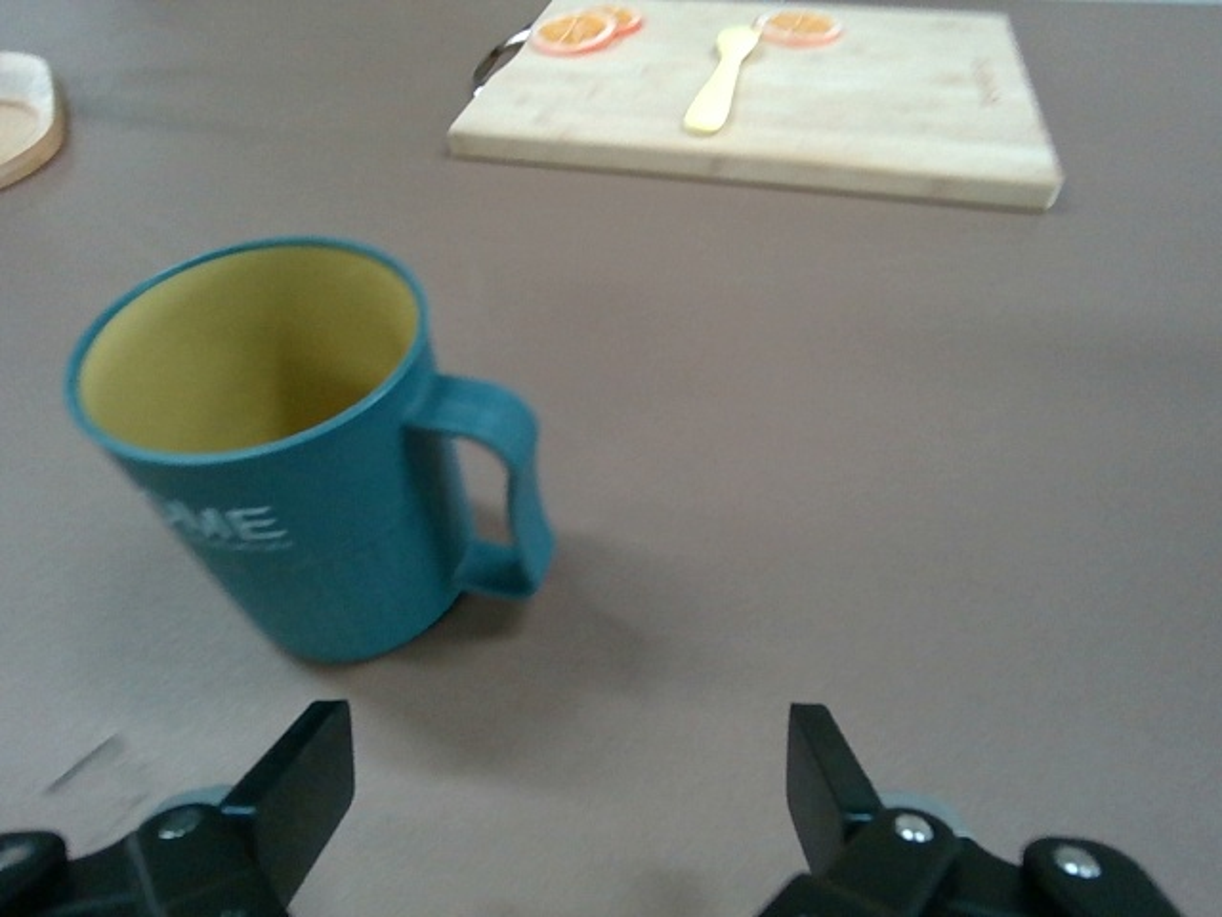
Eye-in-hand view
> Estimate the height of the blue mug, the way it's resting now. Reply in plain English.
Its top is 9.6 centimeters up.
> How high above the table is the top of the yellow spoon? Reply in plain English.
Its top is 2.5 centimeters up.
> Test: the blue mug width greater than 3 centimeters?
yes
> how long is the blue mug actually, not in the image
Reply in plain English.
About 11.9 centimeters.
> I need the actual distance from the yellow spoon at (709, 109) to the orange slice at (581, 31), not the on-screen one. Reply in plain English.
About 14.5 centimeters, straight-line.
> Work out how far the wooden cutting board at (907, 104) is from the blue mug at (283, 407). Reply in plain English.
Estimated: 38.9 centimeters.
